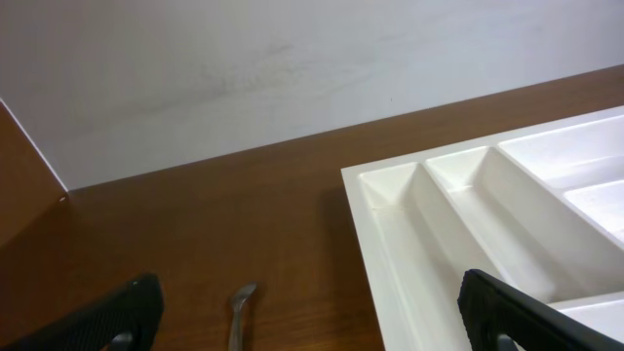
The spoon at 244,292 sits 24.7 centimetres from the gripper's fingertips.
